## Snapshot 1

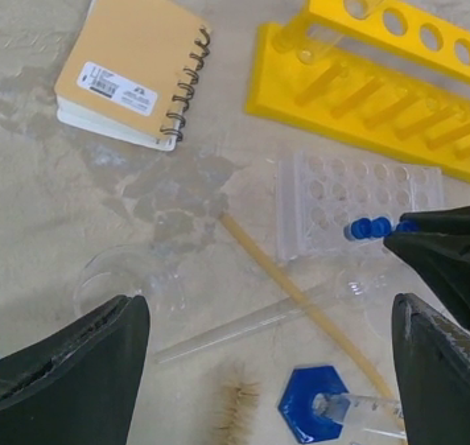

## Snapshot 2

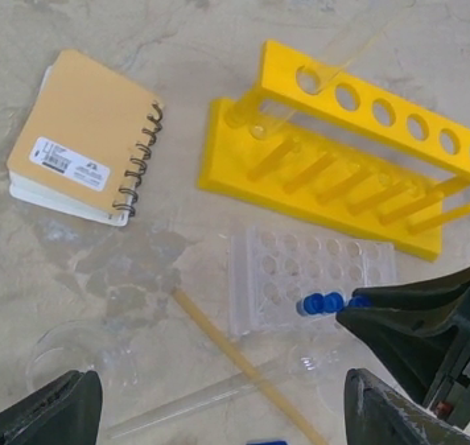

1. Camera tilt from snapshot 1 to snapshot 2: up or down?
up
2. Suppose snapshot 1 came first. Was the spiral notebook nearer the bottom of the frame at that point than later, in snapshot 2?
no
